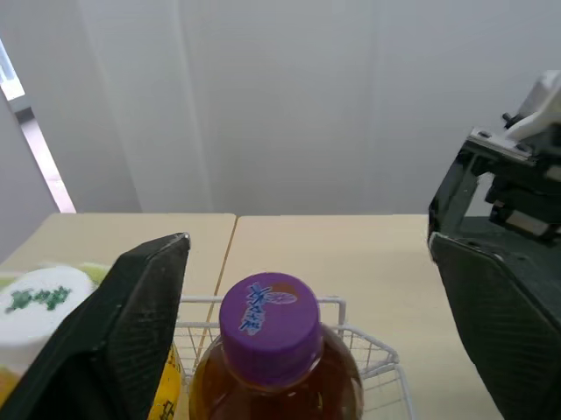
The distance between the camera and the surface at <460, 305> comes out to 3.4 in.
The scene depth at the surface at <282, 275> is 4.2 in.
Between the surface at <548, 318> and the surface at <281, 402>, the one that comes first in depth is the surface at <548, 318>.
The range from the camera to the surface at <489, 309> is 2.9 in.
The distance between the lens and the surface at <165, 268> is 3.2 in.
